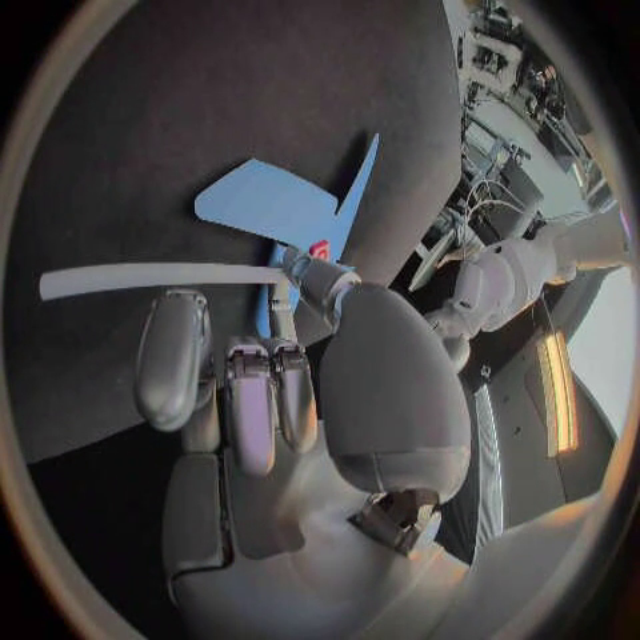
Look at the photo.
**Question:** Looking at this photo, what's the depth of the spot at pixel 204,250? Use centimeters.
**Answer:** That's 14.1 cm.

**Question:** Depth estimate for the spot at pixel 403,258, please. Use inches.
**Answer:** Roughly 22.4 in.

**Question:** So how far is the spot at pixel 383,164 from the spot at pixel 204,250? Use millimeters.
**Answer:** Best guess: 245 mm.

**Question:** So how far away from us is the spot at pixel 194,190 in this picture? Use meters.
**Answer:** Approximately 0.103 m.

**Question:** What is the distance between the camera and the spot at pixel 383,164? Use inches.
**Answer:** That's 8.3 in.

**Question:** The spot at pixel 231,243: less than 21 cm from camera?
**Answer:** yes

